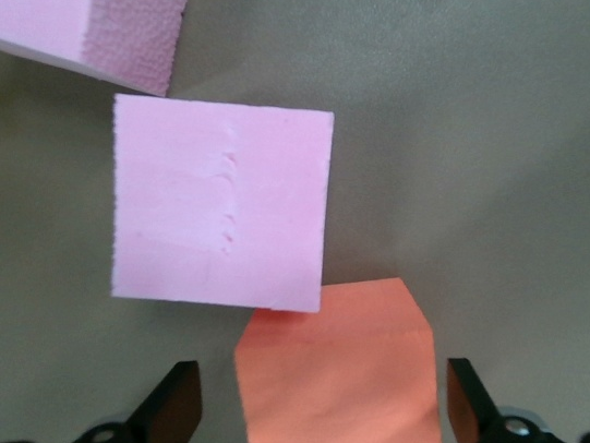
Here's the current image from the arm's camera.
Find an orange block and give the pixel.
339,376
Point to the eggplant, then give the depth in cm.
There isn't an eggplant in this view.
Locate a pink block and estimate the distance from the camera (cm).
220,208, 12 cm
